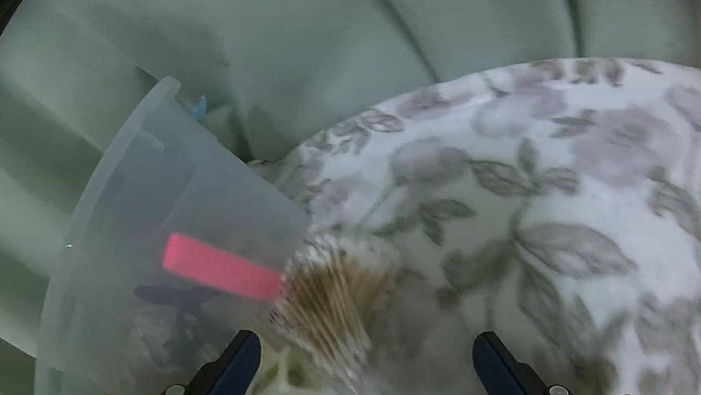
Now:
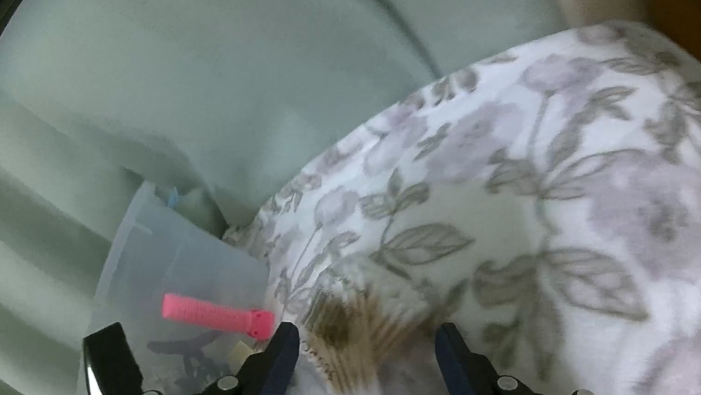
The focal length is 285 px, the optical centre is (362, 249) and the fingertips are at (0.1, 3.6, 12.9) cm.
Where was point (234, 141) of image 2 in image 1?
[298, 52]
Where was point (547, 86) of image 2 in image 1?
[695, 119]
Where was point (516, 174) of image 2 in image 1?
[677, 203]
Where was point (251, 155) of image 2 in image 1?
[314, 77]
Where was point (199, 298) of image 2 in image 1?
[214, 243]
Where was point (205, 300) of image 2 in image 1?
[222, 247]
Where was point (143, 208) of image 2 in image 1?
[156, 113]
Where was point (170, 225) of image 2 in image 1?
[189, 142]
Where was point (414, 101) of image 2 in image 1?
[551, 69]
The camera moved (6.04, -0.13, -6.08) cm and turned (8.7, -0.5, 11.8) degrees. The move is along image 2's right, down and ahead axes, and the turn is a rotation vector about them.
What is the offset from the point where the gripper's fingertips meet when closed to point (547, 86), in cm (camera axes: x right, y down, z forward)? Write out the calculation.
Same point in image 1: (695, 119)
Lens distortion: too large to triangulate
Depth ≈ 13.2 cm
Right of the camera ≈ 11.9 cm
Down from the camera ≈ -10.5 cm
Offset = (right, down, depth) − fingertips = (11.9, -10.5, 13.2) − (0.1, 3.6, 12.9) = (11.8, -14.1, 0.3) cm
Between the fingers? no
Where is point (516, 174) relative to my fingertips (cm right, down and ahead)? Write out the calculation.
Same point in image 1: (677, 203)
Lens distortion: too large to triangulate
Depth ≈ 13.1 cm
Right of the camera ≈ 8.1 cm
Down from the camera ≈ -4.0 cm
Offset = (right, down, depth) − fingertips = (8.1, -4.0, 13.1) − (0.1, 3.6, 12.9) = (8.0, -7.6, 0.2) cm
Between the fingers? no
